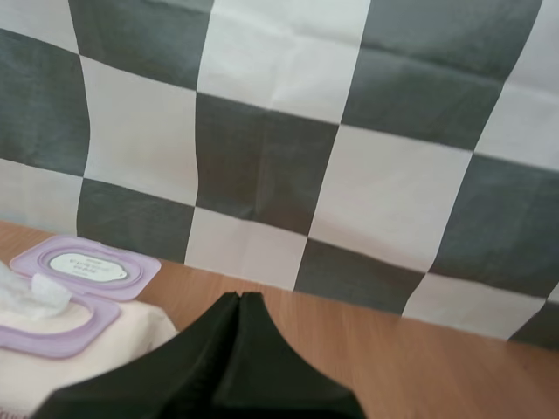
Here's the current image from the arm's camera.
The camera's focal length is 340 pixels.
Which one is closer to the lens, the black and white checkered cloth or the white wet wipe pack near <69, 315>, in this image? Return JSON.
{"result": "white wet wipe pack"}
